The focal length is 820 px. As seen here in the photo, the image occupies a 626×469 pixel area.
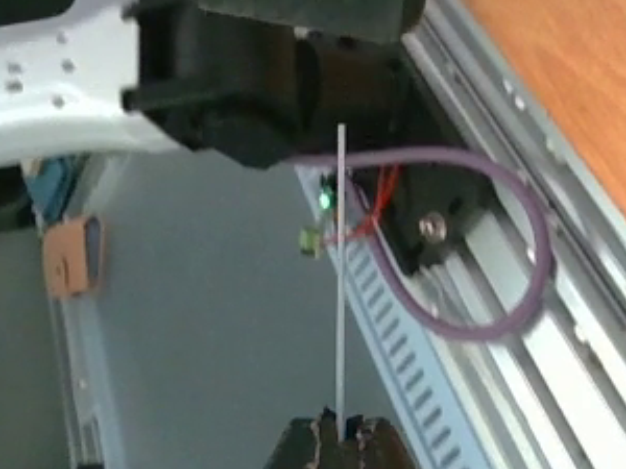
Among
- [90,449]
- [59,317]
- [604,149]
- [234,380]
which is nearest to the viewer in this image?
[604,149]

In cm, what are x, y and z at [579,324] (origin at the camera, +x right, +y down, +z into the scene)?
(11.5, 3.8, 35.6)

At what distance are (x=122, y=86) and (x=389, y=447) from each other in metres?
0.323

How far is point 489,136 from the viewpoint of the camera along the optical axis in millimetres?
409

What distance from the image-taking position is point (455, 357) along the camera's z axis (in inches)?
16.21

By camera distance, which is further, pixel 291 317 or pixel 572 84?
pixel 291 317

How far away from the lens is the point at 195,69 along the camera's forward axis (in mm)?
369

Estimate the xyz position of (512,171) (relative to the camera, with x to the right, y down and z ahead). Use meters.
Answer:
(0.094, -0.030, 0.384)

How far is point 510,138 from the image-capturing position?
0.402m

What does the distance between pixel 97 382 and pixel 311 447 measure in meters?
0.755

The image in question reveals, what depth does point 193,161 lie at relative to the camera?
2.216 ft

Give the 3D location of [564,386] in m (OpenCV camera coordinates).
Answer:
(0.110, 0.066, 0.360)

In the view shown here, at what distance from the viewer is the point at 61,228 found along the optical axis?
857 millimetres

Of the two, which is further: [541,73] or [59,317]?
[59,317]

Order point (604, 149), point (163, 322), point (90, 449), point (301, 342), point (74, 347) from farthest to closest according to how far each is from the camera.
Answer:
1. point (74, 347)
2. point (90, 449)
3. point (163, 322)
4. point (301, 342)
5. point (604, 149)

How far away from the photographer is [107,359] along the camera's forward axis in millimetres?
786

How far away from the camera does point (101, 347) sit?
0.804m

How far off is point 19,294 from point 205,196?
0.376 m

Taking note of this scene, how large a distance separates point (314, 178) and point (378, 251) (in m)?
0.096

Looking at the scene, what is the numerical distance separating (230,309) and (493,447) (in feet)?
0.858

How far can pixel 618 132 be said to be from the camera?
34.5 centimetres

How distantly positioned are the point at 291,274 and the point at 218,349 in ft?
0.351
